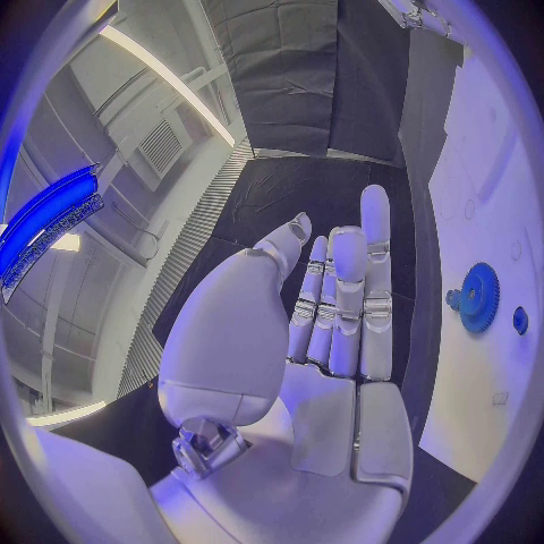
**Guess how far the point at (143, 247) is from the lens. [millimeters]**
Depth: 1395 millimeters.

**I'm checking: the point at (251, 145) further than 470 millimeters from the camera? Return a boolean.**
true

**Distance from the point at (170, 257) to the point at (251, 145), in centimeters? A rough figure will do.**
Estimated: 104 centimeters.

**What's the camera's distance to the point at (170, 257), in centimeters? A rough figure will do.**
I'd say 120 centimeters.

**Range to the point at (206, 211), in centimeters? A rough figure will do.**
It's about 118 centimeters away.

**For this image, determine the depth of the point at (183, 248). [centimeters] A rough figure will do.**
About 116 centimeters.

